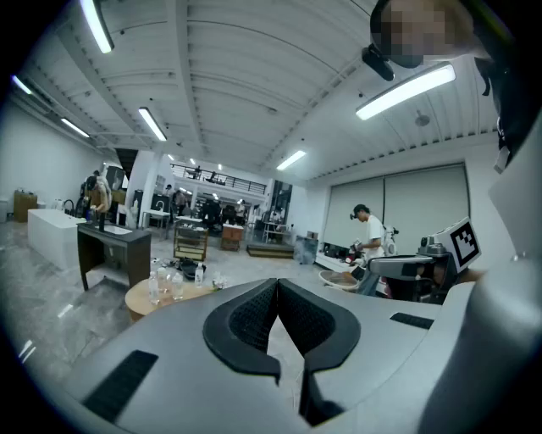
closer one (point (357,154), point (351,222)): point (357,154)
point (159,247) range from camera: 2.4 meters
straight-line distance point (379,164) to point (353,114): 1.5 meters
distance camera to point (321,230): 3.9 meters
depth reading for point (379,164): 2.2 meters
